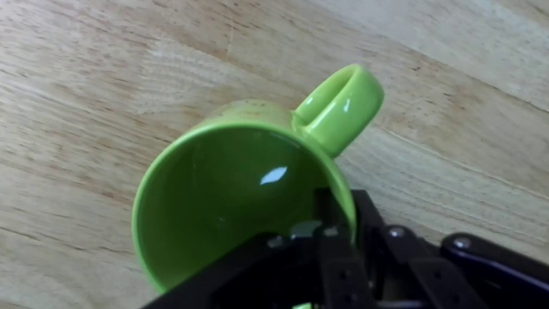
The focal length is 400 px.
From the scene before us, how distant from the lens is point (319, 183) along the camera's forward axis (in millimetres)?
227

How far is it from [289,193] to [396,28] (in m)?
0.121

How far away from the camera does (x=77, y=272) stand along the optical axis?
0.870 ft

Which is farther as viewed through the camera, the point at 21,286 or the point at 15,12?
the point at 21,286

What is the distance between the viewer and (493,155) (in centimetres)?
27.0

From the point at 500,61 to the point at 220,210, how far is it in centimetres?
20.1

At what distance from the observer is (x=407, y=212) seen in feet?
0.899

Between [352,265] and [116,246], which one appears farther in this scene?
[116,246]

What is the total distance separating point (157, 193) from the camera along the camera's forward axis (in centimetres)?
17.5

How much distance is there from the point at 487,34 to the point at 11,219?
326 millimetres

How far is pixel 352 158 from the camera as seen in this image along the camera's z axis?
0.263 metres

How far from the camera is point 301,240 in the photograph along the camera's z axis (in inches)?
5.15

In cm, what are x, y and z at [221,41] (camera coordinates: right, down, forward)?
(-3.2, -6.8, 24.2)

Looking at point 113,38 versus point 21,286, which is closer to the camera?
point 113,38

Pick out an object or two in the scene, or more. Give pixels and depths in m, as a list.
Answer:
- cup (231, 189): 0.239 m

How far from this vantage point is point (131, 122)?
9.76 inches

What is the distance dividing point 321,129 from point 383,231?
2.01 inches

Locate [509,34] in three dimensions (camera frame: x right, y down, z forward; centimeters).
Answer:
(14.8, -7.6, 25.5)
